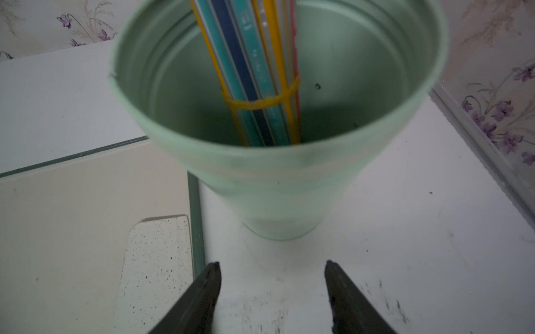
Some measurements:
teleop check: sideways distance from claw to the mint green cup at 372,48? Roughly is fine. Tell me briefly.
50 mm to the right, roughly.
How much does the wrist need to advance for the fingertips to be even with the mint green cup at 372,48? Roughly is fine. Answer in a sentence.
It's 42 mm.
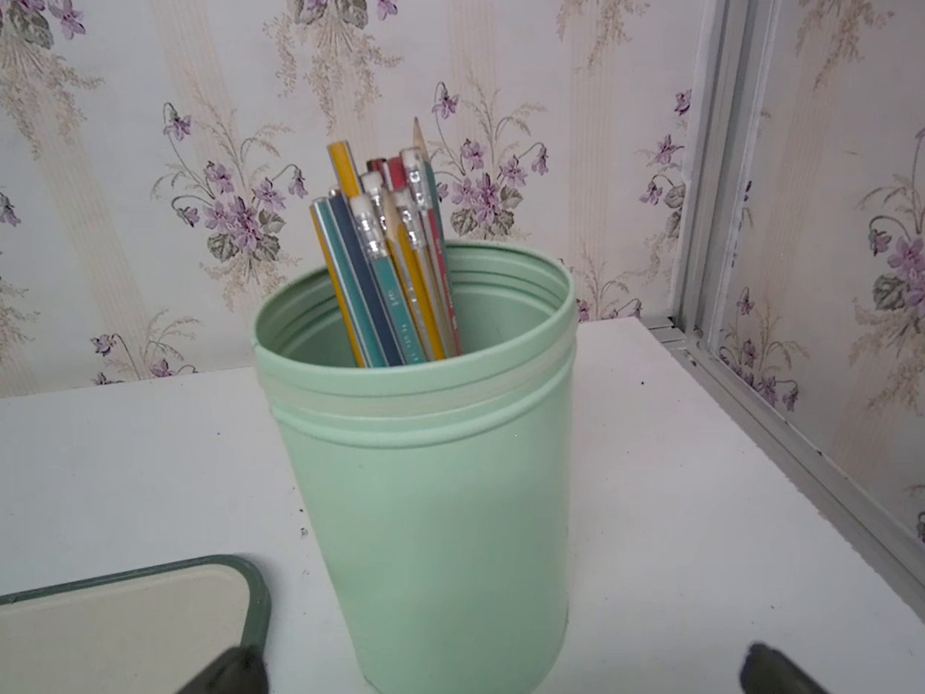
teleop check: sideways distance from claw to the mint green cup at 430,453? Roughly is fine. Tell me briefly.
16 mm to the left, roughly.
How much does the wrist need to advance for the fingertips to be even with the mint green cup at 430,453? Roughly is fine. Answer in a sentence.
It's 54 mm.
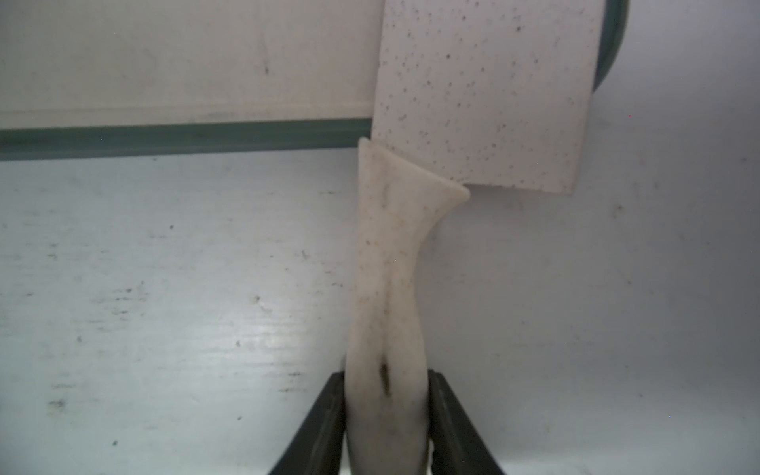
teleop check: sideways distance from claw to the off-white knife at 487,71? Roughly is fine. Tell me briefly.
32 mm to the right, roughly.
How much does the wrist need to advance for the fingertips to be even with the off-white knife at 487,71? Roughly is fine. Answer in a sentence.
It's 31 mm.
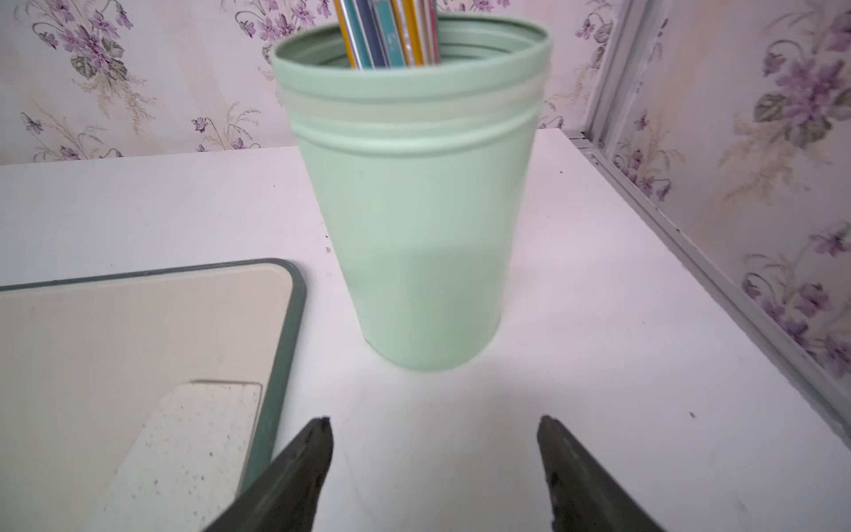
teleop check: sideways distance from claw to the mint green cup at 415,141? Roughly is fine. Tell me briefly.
4 mm to the left, roughly.
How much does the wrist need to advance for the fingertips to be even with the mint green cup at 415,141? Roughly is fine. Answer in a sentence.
It's 36 mm.
